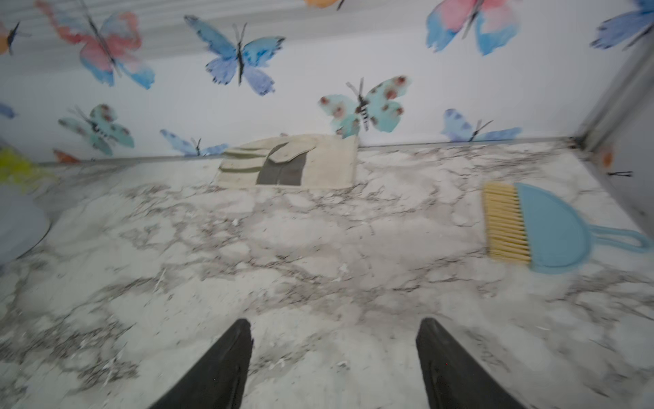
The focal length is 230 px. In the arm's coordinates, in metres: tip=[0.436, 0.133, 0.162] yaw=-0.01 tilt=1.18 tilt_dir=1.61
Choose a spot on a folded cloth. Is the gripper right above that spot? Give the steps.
Folded cloth: at (294, 163)
Going straight down, the gripper lands at: (347, 380)
Error right in the image: about -0.084 m
Error up in the image: about 0.298 m
Image right, in the arm's axes = (cos(yaw), sin(yaw)) = (cos(-0.01), sin(-0.01)) = (1.000, -0.010)
Image up, in the arm's axes = (-sin(yaw), cos(yaw)) = (0.010, 1.000)
Move = error right * image right + error up * image up = -0.084 * (1.000, -0.010) + 0.298 * (0.010, 1.000) = (-0.081, 0.299) m
New position = tip + move = (0.436, 0.133) + (-0.081, 0.299) = (0.355, 0.432) m
Distance to move = sqrt((-0.081)^2 + 0.299^2) = 0.310 m
Lined up (within 0.02 m)? 0.310 >= 0.02, so no
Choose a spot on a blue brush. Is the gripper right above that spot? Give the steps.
Blue brush: at (531, 226)
Going straight down, the gripper lands at: (347, 380)
Error right in the image: about 0.227 m
Error up in the image: about 0.139 m
Image right, in the arm's axes = (cos(yaw), sin(yaw)) = (cos(-0.01), sin(-0.01)) = (1.000, -0.010)
Image up, in the arm's axes = (-sin(yaw), cos(yaw)) = (0.010, 1.000)
Move = error right * image right + error up * image up = 0.227 * (1.000, -0.010) + 0.139 * (0.010, 1.000) = (0.228, 0.137) m
New position = tip + move = (0.436, 0.133) + (0.228, 0.137) = (0.664, 0.270) m
Distance to move = sqrt(0.228^2 + 0.137^2) = 0.266 m
Lined up (within 0.02 m)? 0.266 >= 0.02, so no
